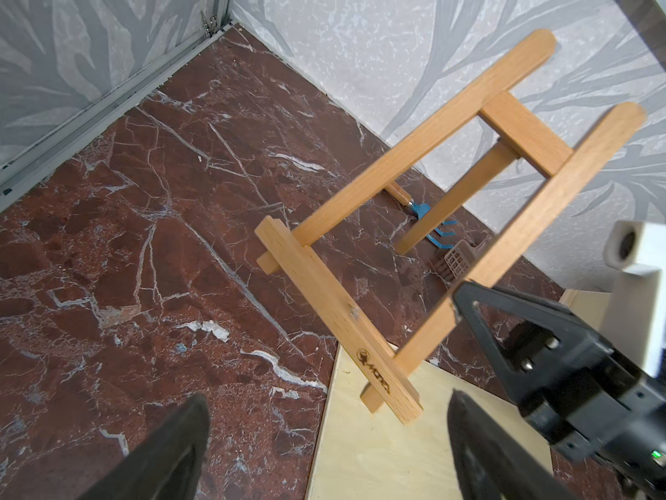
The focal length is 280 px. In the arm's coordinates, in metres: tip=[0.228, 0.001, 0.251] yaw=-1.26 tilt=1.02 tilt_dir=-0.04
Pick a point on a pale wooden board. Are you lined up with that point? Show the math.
Pale wooden board: pixel (376, 457)
Where the gripper would land if lowered vertically: (212, 401)
Offset right in the picture ≈ 0.201 m
Offset up in the picture ≈ -0.059 m
Picture right, in the arm's axes = (cos(yaw), sin(yaw)) = (cos(-1.26), sin(-1.26)) = (0.306, -0.952)
Picture up, in the arm's axes = (-sin(yaw), cos(yaw)) = (0.952, 0.306)
Move = offset right * picture right + offset up * picture up = 0.201 * (0.306, -0.952) + (-0.059) * (0.952, 0.306) = (0.005, -0.209) m
Goal = tip + move = (0.228, 0.001) + (0.005, -0.209) = (0.233, -0.208) m
Length of the move = sqrt(0.005^2 + (-0.209)^2) = 0.209 m
Lined up (within 0.02 m)? 0.209 >= 0.02, so no
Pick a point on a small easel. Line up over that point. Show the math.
Small easel: pixel (529, 141)
Where the gripper would land if lowered vertically: (212, 401)
Offset right in the picture ≈ 0.138 m
Offset up in the picture ≈ 0.147 m
Picture right, in the arm's axes = (cos(yaw), sin(yaw)) = (cos(-1.26), sin(-1.26)) = (0.306, -0.952)
Picture up, in the arm's axes = (-sin(yaw), cos(yaw)) = (0.952, 0.306)
Move = offset right * picture right + offset up * picture up = 0.138 * (0.306, -0.952) + 0.147 * (0.952, 0.306) = (0.182, -0.086) m
Goal = tip + move = (0.228, 0.001) + (0.182, -0.086) = (0.410, -0.085) m
Length of the move = sqrt(0.182^2 + (-0.086)^2) = 0.201 m
Lined up to begin with (within 0.02 m)? 0.201 >= 0.02, so no
